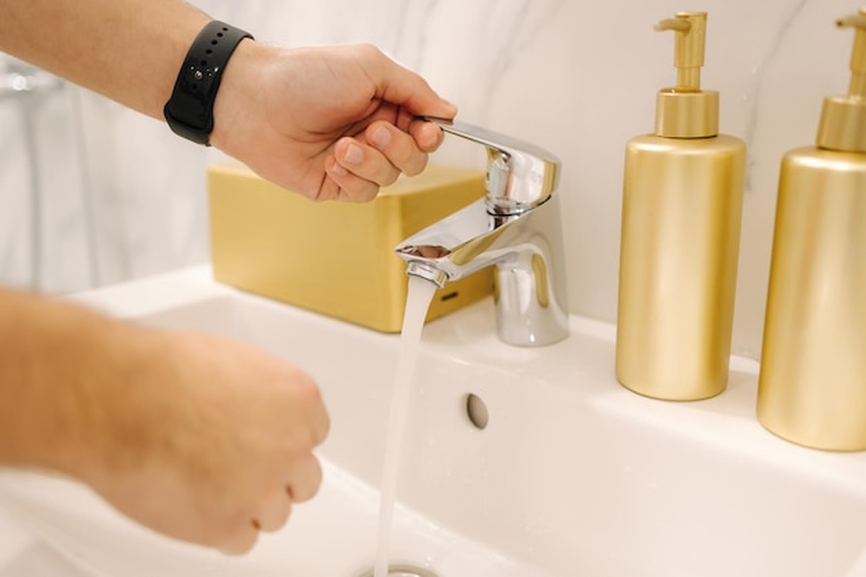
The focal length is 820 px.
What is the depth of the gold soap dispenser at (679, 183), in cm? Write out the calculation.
Endpoints: (699, 12), (664, 400)
True span: about 22.5 cm
Apparent span = sqrt((699 - 664)^2 + (400 - 12)^2) = 390 px
Depth = focal length * true span / apparent span = 820 * 22.5 / 390 = 47.3 cm
